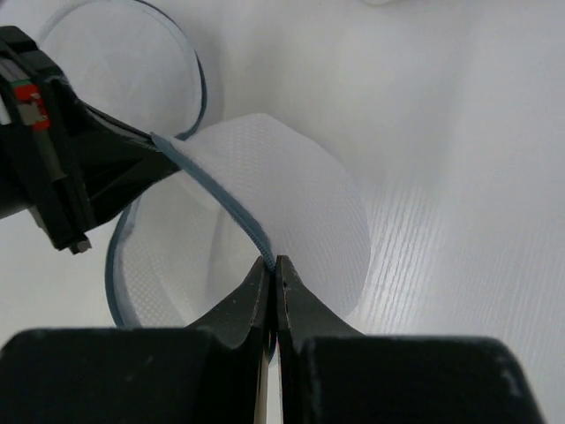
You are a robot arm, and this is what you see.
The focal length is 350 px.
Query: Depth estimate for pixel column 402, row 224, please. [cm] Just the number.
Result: 27.5
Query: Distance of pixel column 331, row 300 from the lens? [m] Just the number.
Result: 0.260
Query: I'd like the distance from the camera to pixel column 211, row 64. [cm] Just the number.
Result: 28.2
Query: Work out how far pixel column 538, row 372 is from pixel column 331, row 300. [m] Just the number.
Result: 0.178
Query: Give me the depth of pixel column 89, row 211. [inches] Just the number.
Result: 7.6
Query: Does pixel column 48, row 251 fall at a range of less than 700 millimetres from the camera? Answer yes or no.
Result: yes
